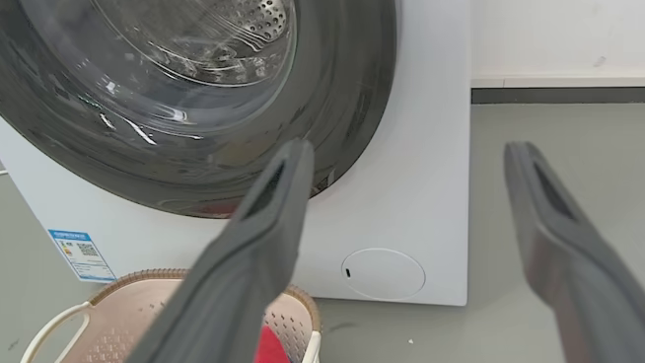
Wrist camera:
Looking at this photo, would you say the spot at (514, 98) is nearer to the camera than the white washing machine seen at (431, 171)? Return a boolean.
False

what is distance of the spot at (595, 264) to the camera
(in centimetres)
7.4 centimetres.

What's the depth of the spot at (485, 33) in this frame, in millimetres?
Estimated at 999 millimetres.

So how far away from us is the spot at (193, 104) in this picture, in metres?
About 0.588 metres from the camera.

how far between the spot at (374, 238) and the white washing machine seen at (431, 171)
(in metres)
Roughly 0.135 metres in a straight line.

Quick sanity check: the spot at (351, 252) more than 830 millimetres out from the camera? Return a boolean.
False

